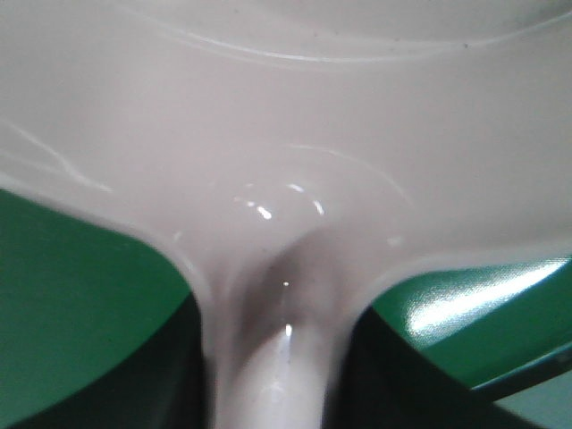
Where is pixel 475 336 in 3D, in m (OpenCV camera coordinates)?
(0.099, 0.070, 0.218)

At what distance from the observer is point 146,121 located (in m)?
0.119

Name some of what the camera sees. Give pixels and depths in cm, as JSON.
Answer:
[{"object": "handle", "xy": [269, 357], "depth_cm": 9.2}]

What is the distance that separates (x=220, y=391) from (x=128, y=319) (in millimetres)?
168

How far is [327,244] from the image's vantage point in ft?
0.374

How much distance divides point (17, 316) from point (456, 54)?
26.1 centimetres

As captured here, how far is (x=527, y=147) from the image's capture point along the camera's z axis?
116 millimetres

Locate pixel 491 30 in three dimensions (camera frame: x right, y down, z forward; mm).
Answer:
(54, -41, 110)

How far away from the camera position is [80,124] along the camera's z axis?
11.6 cm

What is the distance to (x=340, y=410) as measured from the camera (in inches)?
3.37

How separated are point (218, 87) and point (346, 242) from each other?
5.4cm

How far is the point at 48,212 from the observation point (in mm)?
170

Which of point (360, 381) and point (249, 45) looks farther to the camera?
point (249, 45)

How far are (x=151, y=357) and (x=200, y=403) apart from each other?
0.016m

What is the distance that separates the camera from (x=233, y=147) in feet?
0.400

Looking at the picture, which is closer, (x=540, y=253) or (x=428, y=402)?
(x=428, y=402)

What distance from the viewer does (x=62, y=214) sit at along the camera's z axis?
6.94 inches

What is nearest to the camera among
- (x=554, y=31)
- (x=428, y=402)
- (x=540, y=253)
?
(x=428, y=402)
